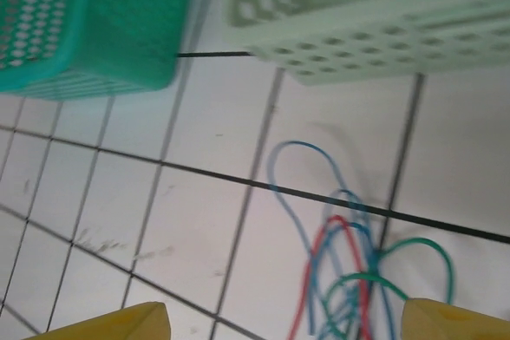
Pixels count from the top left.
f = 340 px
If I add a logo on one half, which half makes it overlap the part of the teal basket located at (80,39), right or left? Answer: Left
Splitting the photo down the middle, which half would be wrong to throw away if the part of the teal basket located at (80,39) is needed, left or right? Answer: Left
